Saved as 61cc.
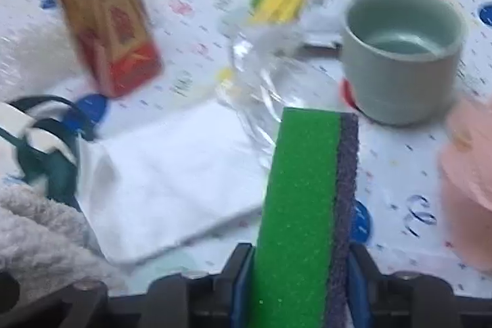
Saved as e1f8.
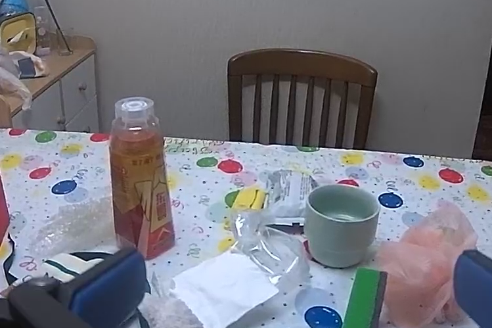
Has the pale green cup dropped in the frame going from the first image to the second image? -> yes
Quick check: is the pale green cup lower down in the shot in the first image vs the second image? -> no
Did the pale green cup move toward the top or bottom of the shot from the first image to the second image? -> bottom
